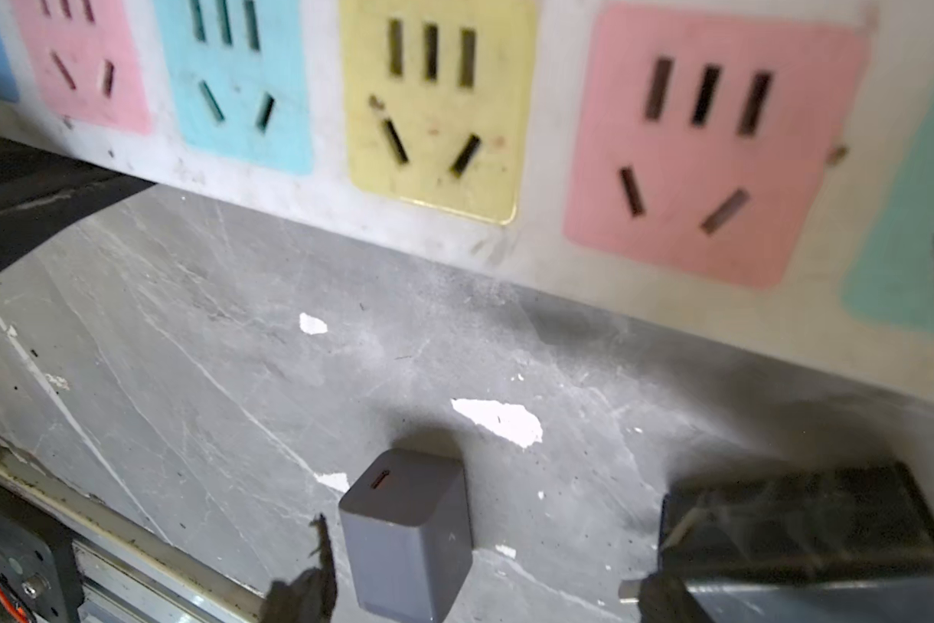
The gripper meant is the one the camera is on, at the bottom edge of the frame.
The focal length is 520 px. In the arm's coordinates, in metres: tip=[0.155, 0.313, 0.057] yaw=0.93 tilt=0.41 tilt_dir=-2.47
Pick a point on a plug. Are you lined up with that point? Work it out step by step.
Plug: at (406, 542)
Going straight down, the gripper lands at: (549, 440)
Error right in the image ~ -0.029 m
Error up in the image ~ -0.020 m
Image right, in the arm's axes = (cos(yaw), sin(yaw)) = (cos(0.93), sin(0.93)) = (0.598, 0.802)
Image up, in the arm's axes = (-sin(yaw), cos(yaw)) = (-0.802, 0.598)
Move = error right * image right + error up * image up = -0.029 * (0.598, 0.802) + (-0.020) * (-0.802, 0.598) = (-0.001, -0.035) m
New position = tip + move = (0.155, 0.313) + (-0.001, -0.035) = (0.154, 0.278) m
Distance to move = sqrt((-0.001)**2 + (-0.035)**2) = 0.035 m
Lined up (within 0.02 m)? 0.035 >= 0.02, so no
